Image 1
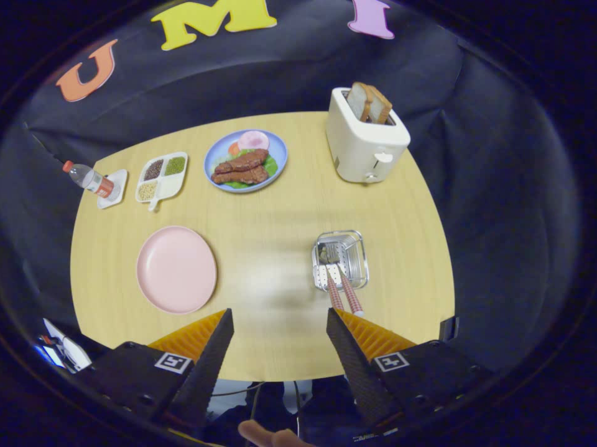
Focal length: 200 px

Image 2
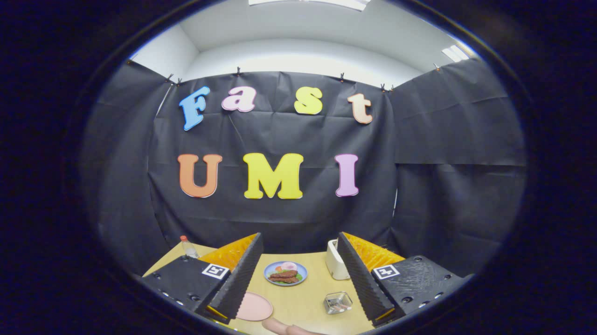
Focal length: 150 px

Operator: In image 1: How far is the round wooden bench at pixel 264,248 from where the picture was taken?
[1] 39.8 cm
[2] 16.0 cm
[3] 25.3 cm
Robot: [1] 39.8 cm
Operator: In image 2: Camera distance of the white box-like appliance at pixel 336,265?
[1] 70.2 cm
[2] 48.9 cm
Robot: [2] 48.9 cm
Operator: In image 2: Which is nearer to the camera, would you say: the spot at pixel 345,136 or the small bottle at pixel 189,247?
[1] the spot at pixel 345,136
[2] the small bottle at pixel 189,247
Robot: [2] the small bottle at pixel 189,247
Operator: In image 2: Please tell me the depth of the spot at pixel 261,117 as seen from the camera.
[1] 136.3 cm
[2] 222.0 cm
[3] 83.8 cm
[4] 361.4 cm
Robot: [3] 83.8 cm
